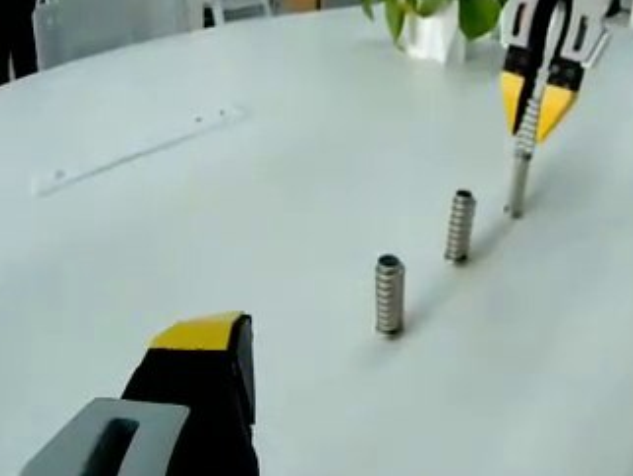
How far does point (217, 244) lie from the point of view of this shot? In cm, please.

About 32.7 cm.

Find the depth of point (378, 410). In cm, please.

About 21.1 cm.

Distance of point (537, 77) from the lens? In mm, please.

About 268 mm.

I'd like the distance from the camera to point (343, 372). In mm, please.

About 232 mm.

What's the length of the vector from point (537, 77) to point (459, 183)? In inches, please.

About 5.1 in.

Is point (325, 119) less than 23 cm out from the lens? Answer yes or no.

No.

